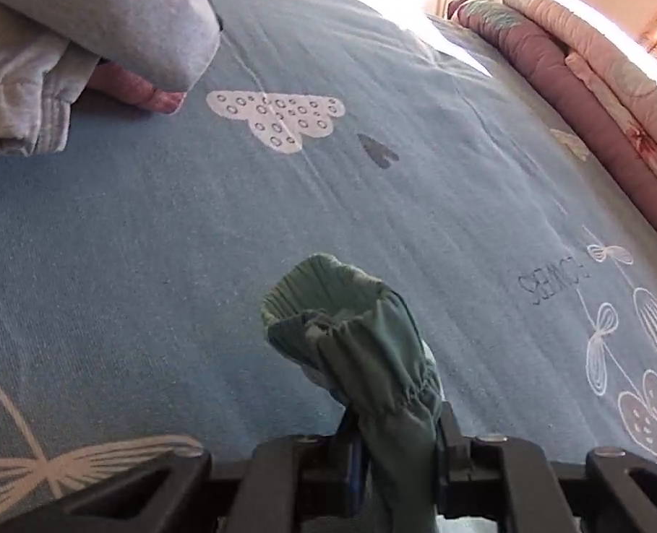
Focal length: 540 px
Nearer to camera: the spot at (582, 152), or the spot at (478, 224)?
1: the spot at (582, 152)
2: the spot at (478, 224)

2

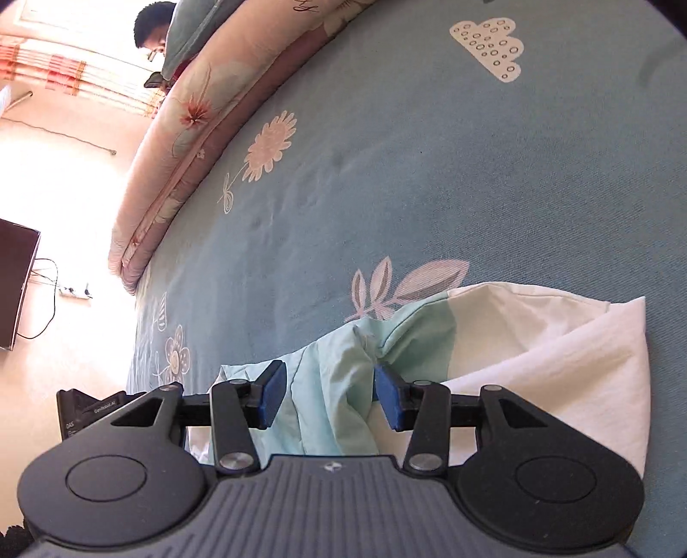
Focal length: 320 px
Nearer to camera: the spot at (497, 54), or the spot at (323, 107)?
1: the spot at (497, 54)
2: the spot at (323, 107)

1

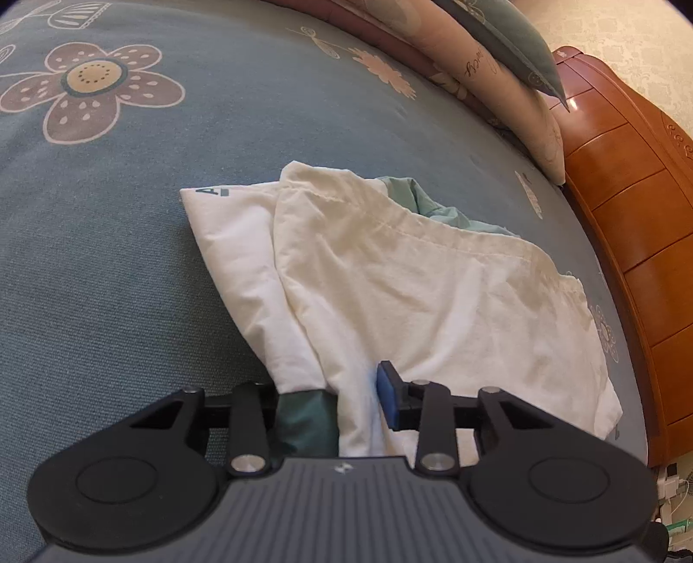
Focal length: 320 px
Nearer to camera: the spot at (620, 284), or the spot at (85, 199)?
1: the spot at (85, 199)
2: the spot at (620, 284)

1

